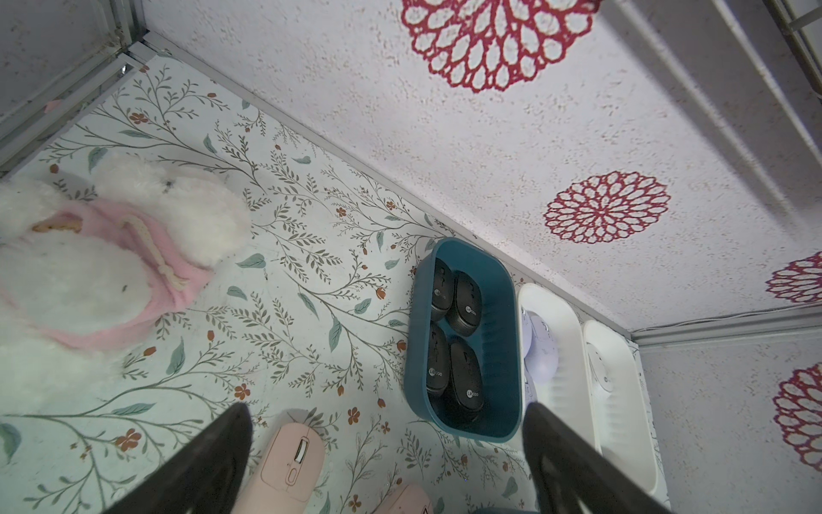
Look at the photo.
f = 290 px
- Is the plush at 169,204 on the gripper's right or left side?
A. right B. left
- B
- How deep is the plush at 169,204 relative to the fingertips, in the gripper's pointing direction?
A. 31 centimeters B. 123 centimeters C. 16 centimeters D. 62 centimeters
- C
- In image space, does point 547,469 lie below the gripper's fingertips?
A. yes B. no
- A
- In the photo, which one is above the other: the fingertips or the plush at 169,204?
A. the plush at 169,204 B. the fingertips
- A
